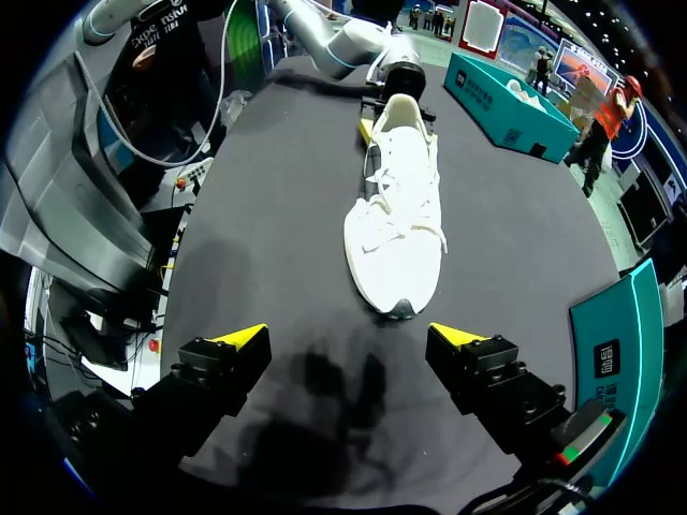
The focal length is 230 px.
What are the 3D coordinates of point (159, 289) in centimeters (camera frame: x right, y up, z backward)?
(-54.2, -12.1, -47.8)

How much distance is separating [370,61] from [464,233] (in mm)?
436

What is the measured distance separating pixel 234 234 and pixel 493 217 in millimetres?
393

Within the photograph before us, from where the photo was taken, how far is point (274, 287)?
9.85 inches

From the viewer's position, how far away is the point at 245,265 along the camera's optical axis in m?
0.262

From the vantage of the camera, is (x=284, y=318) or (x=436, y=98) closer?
(x=284, y=318)

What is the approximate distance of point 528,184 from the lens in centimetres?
36.7

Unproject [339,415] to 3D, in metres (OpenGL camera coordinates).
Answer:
(-0.009, -0.171, -0.184)

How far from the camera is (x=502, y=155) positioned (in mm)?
408

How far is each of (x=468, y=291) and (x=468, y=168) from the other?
0.798 feet

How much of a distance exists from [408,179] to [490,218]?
0.613 ft

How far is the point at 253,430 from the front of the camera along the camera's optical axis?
0.167 metres

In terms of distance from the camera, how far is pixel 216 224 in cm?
29.0

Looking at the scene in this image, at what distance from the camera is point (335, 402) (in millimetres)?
191

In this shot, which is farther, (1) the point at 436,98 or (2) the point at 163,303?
(1) the point at 436,98

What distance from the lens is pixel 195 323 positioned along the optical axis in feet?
0.724

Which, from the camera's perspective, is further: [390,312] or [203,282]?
[203,282]
